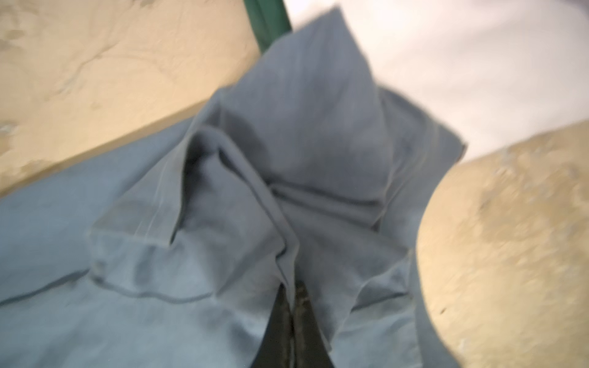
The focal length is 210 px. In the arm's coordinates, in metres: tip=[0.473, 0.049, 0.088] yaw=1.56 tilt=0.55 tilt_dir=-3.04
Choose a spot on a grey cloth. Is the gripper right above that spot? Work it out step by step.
Grey cloth: at (283, 188)
Going straight down, the gripper lands at: (295, 258)
Offset right in the image ≈ -0.006 m
Offset up in the image ≈ 0.049 m
Image right, in the arm's axes = (cos(yaw), sin(yaw)) = (cos(1.56), sin(1.56)) = (0.011, 1.000)
Image up, in the arm's axes = (-sin(yaw), cos(yaw)) = (-1.000, 0.011)
Move = offset right · image right + offset up · image up = -0.006 · (0.011, 1.000) + 0.049 · (-1.000, 0.011) = (-0.049, -0.005) m
New position = tip + move = (0.473, 0.049) + (-0.049, -0.005) = (0.424, 0.044) m
Length of the move = √((-0.049)² + (-0.005)²) = 0.049 m
Lined up (within 0.02 m)? 0.049 ≥ 0.02, so no
